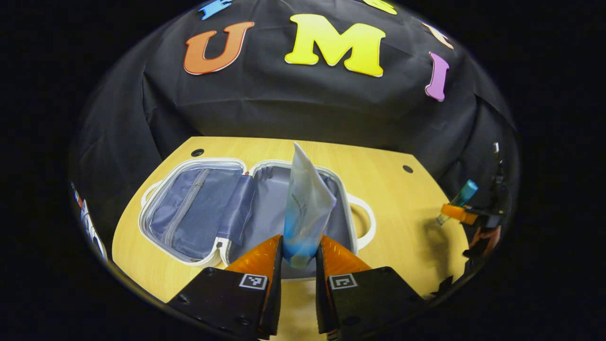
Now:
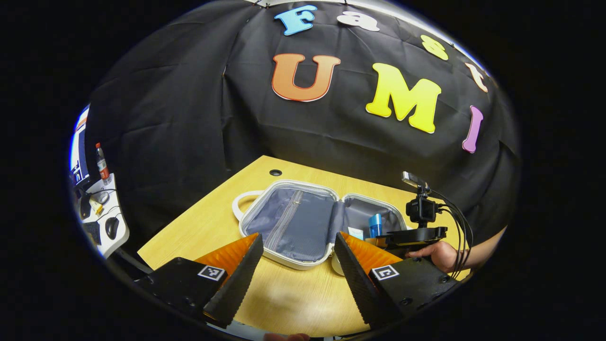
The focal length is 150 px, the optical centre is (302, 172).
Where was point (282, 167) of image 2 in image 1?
[206, 145]
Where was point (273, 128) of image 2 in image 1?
[192, 106]
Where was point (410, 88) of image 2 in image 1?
[341, 32]
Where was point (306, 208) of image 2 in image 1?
[210, 189]
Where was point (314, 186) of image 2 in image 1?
[223, 160]
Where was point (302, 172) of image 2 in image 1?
[227, 145]
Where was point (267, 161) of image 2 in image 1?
[194, 142]
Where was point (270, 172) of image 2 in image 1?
[192, 153]
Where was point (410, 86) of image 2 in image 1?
[340, 31]
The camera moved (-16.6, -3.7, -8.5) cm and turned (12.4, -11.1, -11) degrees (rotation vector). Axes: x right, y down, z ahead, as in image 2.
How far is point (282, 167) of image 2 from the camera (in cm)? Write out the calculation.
In image 1: (206, 145)
Lens distortion: too large to triangulate
Estimated depth ≈ 66.3 cm
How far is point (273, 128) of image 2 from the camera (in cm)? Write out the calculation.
In image 1: (192, 106)
Lens distortion: too large to triangulate
Estimated depth ≈ 66.3 cm
